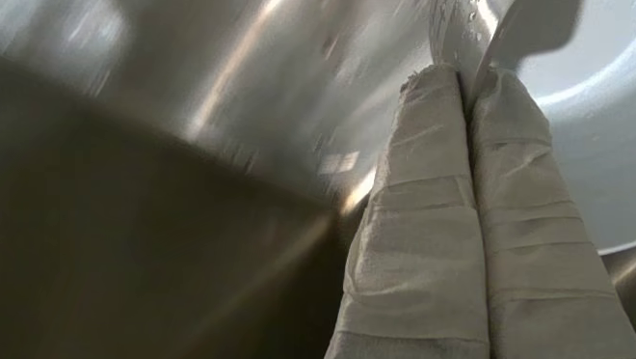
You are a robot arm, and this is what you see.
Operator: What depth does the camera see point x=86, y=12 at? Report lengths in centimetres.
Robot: I'd say 33 cm.
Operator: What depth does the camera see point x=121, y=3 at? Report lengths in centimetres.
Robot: I'd say 33 cm.
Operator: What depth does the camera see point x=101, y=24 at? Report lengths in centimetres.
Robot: I'd say 34 cm.
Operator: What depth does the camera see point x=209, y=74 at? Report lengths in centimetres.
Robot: I'd say 37 cm.
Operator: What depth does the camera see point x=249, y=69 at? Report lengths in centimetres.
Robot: I'd say 37 cm.
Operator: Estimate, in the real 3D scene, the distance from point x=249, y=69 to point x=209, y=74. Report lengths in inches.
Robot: approx 1 in
